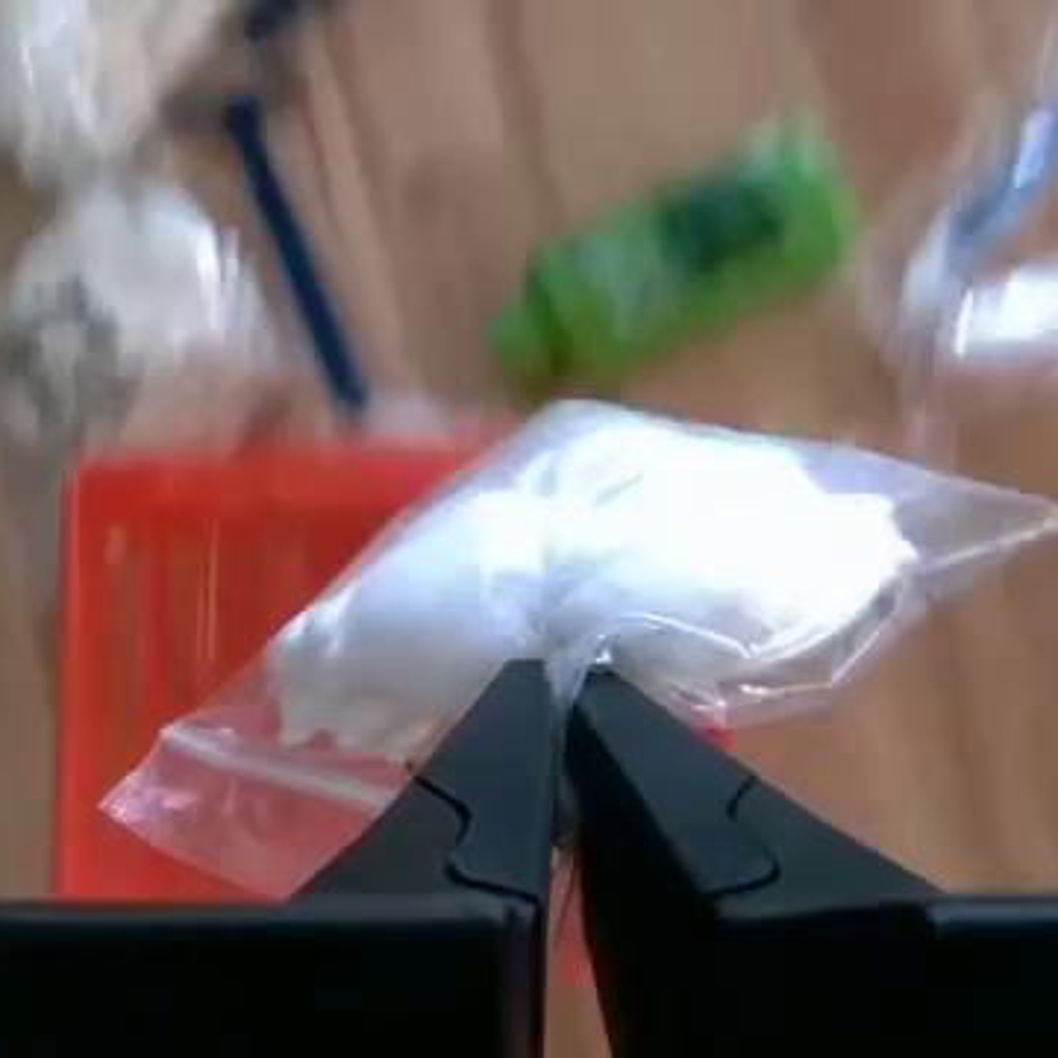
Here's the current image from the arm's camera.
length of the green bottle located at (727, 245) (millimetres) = 94
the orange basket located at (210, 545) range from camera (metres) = 0.237
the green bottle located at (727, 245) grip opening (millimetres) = 37
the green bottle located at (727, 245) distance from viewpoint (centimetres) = 23.5
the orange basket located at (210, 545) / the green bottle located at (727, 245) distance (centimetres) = 14.8
